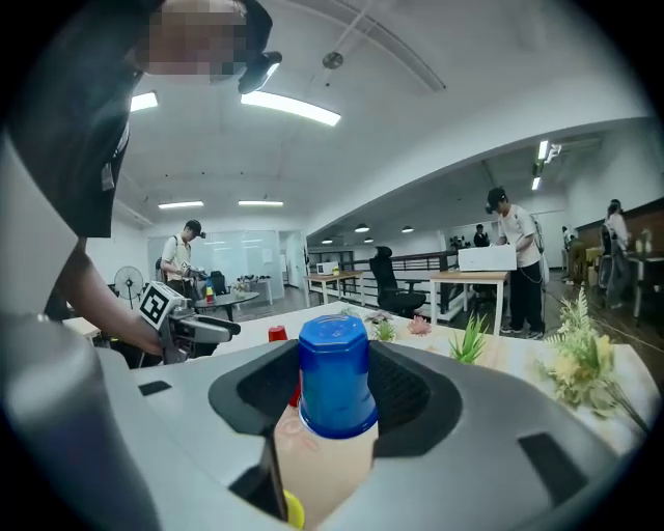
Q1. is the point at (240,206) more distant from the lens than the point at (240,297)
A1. Yep

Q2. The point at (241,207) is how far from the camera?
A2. The camera is 461 centimetres from the point at (241,207).

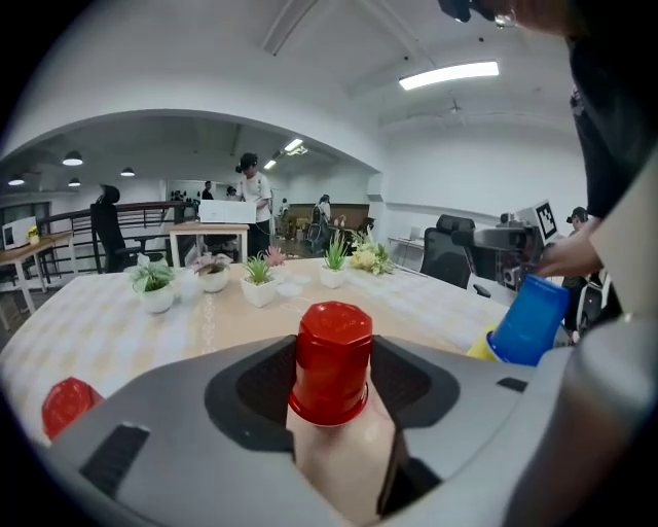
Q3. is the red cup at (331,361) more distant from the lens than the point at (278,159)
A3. Nope

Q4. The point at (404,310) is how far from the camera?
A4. The camera is 32 centimetres from the point at (404,310).

